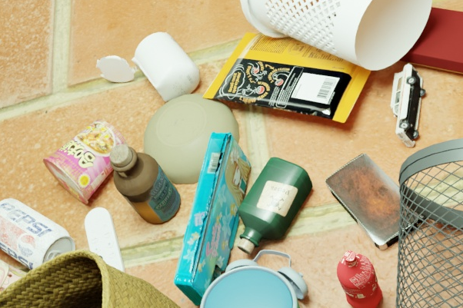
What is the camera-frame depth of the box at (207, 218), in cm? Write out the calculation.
Edges: (234, 137), (193, 303)
Real span across the view ~ 23.1 cm
Span in pixels = sqrt((234 - 193)**2 + (303 - 137)**2) = 171 px
Focal length ~ 710 px
Distance from the camera = focal length * real span / span in pixels = 710 * 23.1 / 171 = 95.9 cm
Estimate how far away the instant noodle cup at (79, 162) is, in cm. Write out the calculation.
Edges: (62, 185), (119, 132)
Real span across the view ~ 12.1 cm
Span in pixels = sqrt((119 - 62)**2 + (185 - 132)**2) = 78 px
Distance from the camera = focal length * real span / span in pixels = 710 * 12.1 / 78 = 110.1 cm
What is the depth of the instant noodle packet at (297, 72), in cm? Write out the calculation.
Edges: (225, 64), (363, 89)
Real span across the view ~ 20.8 cm
Span in pixels = sqrt((363 - 225)**2 + (89 - 64)**2) = 140 px
Distance from the camera = focal length * real span / span in pixels = 710 * 20.8 / 140 = 105.5 cm
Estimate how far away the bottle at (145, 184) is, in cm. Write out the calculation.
Edges: (113, 148), (173, 216)
Real span across the view ~ 12.8 cm
Span in pixels = sqrt((173 - 113)**2 + (216 - 148)**2) = 91 px
Distance from the camera = focal length * real span / span in pixels = 710 * 12.8 / 91 = 99.9 cm
